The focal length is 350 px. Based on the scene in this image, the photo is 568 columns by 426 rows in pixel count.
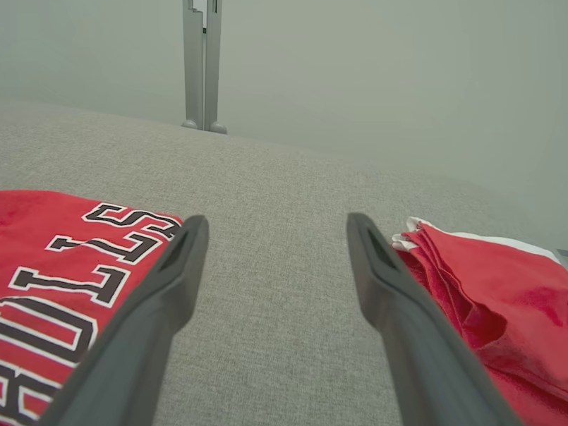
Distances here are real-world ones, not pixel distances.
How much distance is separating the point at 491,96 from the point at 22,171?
78.1 cm

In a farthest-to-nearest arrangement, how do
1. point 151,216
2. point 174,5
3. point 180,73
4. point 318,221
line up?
point 180,73 → point 174,5 → point 318,221 → point 151,216

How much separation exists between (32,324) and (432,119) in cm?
75.5

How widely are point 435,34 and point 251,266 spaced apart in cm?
60.7

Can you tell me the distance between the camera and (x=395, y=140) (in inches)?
30.36

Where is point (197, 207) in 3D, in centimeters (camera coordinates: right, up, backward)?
(-7.9, 0.4, -31.7)

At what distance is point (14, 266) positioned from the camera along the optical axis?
0.199 meters

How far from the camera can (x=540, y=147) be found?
0.740m

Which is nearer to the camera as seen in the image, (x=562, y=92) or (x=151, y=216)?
(x=151, y=216)

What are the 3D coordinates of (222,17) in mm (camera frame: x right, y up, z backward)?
(-121, 386, -666)

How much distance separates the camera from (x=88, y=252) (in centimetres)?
21.3

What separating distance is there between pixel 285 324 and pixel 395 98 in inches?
24.16

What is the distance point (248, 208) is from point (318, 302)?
0.115 m

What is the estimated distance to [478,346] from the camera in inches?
8.06

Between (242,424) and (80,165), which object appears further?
(80,165)

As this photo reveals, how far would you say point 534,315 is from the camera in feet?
0.777

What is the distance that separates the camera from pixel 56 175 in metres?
0.321

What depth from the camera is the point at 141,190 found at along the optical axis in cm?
32.3

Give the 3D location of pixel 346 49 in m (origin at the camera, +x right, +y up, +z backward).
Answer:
(0.122, 0.319, -0.674)

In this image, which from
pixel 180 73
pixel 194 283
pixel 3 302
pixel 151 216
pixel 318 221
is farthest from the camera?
pixel 180 73

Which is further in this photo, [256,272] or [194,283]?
[256,272]

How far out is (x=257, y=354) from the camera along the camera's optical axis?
0.724ft

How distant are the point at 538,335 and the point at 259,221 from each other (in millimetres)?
209
